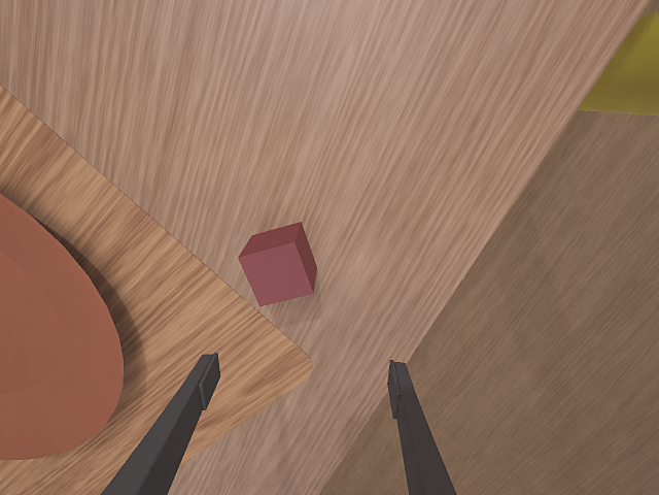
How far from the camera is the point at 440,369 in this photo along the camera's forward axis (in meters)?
1.210

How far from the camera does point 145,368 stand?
0.238m

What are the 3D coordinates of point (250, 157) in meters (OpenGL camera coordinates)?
(-0.040, 0.046, -0.180)

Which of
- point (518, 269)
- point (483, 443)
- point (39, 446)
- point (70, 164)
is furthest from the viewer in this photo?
point (483, 443)

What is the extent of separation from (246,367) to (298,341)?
0.136ft

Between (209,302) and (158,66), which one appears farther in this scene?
(209,302)

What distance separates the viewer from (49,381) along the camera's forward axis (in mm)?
239

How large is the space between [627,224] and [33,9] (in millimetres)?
1270

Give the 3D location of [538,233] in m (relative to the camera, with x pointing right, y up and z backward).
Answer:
(0.594, 0.040, -1.001)

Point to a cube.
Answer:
(279, 264)

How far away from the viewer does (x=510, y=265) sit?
1.044 m

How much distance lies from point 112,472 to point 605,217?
1199 millimetres

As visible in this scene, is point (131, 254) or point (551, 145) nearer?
point (551, 145)

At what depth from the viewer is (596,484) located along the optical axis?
1.419 metres

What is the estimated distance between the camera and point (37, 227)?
0.177 meters

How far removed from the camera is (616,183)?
0.937 metres

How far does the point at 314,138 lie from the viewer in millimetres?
175

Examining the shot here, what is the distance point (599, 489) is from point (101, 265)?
199.3cm
